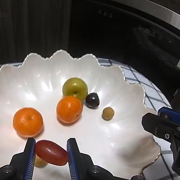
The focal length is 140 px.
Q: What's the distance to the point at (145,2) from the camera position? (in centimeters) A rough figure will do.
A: 42 centimeters
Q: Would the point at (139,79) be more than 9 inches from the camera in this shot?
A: yes
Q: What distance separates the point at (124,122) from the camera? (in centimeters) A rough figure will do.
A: 26 centimeters
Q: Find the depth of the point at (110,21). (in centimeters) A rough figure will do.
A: 56 centimeters
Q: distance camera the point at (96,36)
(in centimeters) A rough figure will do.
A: 64 centimeters
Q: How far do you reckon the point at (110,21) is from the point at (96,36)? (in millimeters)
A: 110 millimeters
